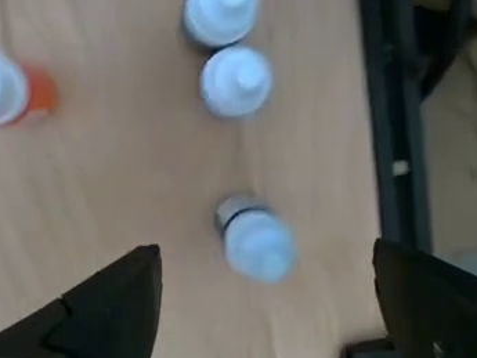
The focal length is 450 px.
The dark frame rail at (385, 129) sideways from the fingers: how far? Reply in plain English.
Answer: Something like 4.6 cm right.
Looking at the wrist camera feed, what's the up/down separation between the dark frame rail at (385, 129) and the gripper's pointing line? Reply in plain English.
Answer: 1.7 cm up in the tool frame.
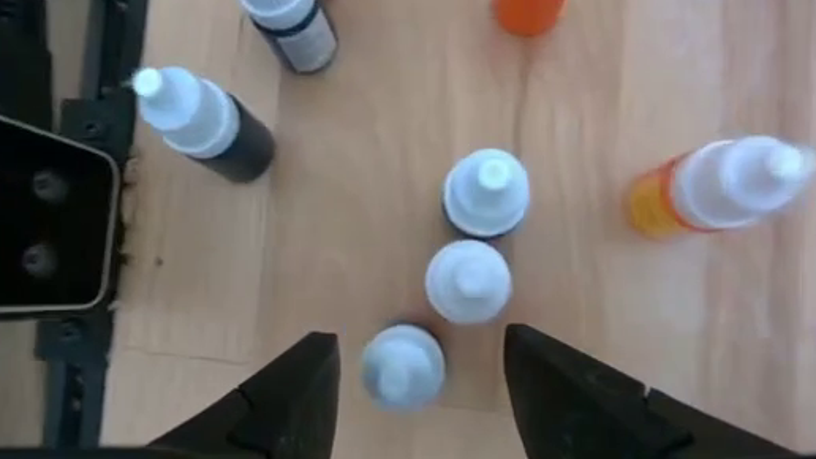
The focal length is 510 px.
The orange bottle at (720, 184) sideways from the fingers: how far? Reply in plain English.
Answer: Something like 5.3 cm right.
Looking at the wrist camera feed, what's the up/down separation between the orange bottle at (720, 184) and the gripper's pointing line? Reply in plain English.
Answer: 3.5 cm up in the tool frame.
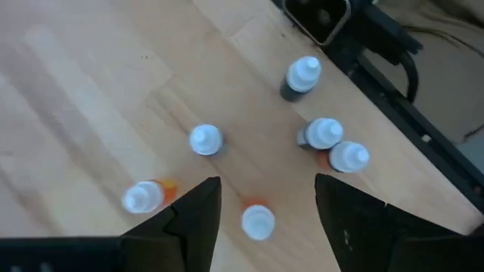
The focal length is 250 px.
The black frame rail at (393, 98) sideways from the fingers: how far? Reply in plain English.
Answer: Something like 9.5 cm right.
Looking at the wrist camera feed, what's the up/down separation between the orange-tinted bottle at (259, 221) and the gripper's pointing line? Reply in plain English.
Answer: 2.7 cm down in the tool frame.
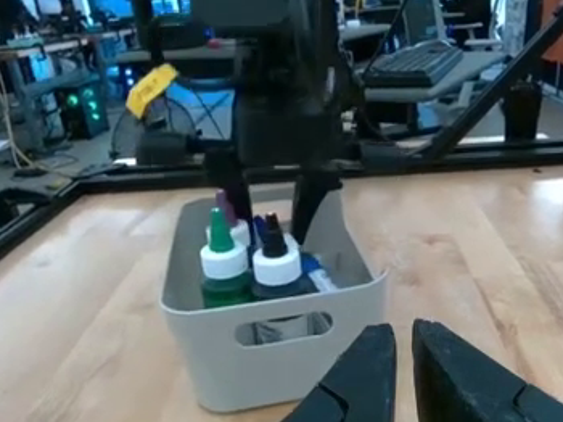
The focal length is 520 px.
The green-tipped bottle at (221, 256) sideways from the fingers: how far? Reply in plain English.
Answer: Something like 8.4 cm left.
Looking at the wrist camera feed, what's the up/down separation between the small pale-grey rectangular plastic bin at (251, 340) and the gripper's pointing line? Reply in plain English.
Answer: 10.2 cm down in the tool frame.
